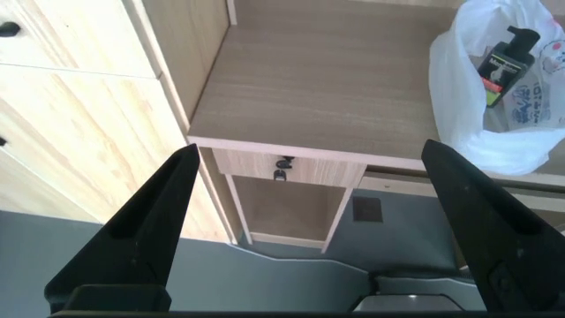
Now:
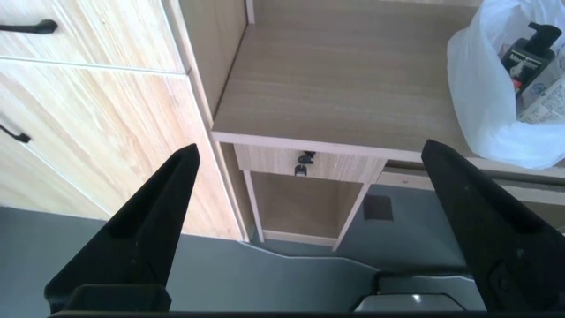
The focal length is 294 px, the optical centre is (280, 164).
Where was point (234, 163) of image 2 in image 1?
[214, 167]
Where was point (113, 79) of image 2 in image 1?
[84, 83]
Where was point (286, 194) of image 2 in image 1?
[274, 196]
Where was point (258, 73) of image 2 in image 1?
[237, 76]
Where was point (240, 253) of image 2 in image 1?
[229, 255]
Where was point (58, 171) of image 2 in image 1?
[39, 174]
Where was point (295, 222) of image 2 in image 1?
[283, 224]
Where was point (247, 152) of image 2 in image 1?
[226, 156]
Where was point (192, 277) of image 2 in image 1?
[180, 280]
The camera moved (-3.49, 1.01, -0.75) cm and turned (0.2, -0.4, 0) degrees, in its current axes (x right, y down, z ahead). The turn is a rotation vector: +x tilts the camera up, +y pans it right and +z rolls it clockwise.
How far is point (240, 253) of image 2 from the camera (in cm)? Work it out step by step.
Match in image 1: (229, 255)
Lens distortion: small
With the camera's turn undone = (229, 255) rotated by (-0.2, 0.4, 0) degrees = (231, 256)
Parallax in x = 231 - 240 = -9 px, too small to triangulate
Depth by eye ≈ 110.3 cm
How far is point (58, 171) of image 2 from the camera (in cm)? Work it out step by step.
Match in image 1: (39, 174)
Lens distortion: small
With the camera's turn undone = (39, 174) rotated by (-0.2, 0.4, 0) degrees = (42, 175)
Parallax in x = 42 - 58 = -16 px
Pixels from centre = 42 - 280 = -238 px
Depth = (focal length · move right - pixels from centre · move ahead) / parallax = (294 · (-3.49) - (-238) · (-0.75)) / (-16) = (-1026.06 - 178.5) / (-16) = -1204.56 / (-16) = 75.3 cm
